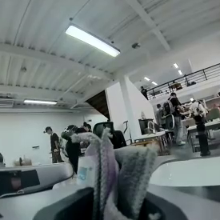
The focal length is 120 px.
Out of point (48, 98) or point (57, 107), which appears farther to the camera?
point (57, 107)

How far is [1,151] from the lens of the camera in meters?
3.319

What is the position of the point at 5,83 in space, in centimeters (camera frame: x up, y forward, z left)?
(80.0, 280.7, 294.8)

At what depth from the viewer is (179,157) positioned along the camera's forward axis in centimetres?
57.1

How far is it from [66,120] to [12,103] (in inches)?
97.07

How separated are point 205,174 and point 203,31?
3.201 metres

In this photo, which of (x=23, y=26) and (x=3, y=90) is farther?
(x=3, y=90)

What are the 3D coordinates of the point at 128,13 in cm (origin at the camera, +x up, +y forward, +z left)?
(168.4, 179.2, -30.9)

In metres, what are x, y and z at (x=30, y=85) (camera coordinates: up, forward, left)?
(0.786, 3.286, 2.429)

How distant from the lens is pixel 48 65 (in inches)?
106.98

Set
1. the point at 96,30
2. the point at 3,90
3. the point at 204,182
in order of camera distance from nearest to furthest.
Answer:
the point at 204,182
the point at 96,30
the point at 3,90

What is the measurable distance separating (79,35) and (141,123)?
2969 millimetres

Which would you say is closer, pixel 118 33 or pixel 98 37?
pixel 98 37

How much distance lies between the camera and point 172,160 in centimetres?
54.6

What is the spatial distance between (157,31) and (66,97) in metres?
3.605

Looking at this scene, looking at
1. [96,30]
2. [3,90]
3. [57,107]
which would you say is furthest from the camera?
[57,107]

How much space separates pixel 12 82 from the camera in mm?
2878

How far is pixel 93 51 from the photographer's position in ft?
8.704

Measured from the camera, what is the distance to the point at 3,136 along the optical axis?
11.522 ft

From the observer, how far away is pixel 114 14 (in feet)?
5.822

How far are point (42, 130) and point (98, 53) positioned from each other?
3.891 meters

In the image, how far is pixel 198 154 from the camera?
1.704 ft

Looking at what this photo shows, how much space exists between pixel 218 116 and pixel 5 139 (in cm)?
651.9
